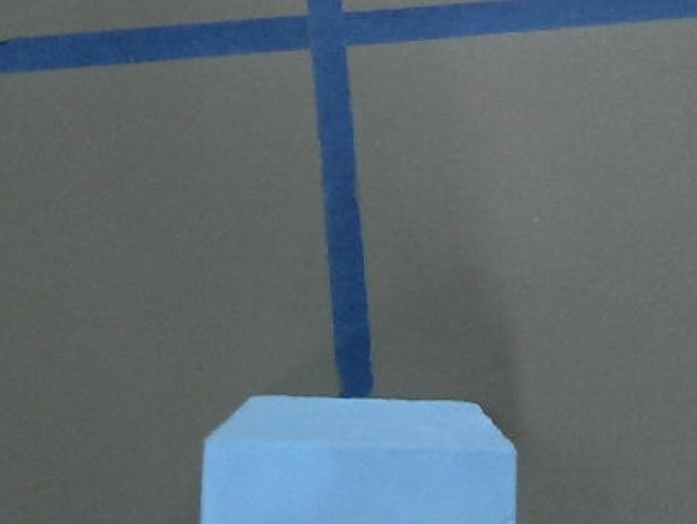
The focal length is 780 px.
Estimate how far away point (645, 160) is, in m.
0.22
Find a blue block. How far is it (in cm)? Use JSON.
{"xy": [327, 494], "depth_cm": 14.5}
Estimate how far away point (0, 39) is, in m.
0.22
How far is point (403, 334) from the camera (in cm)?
21.1
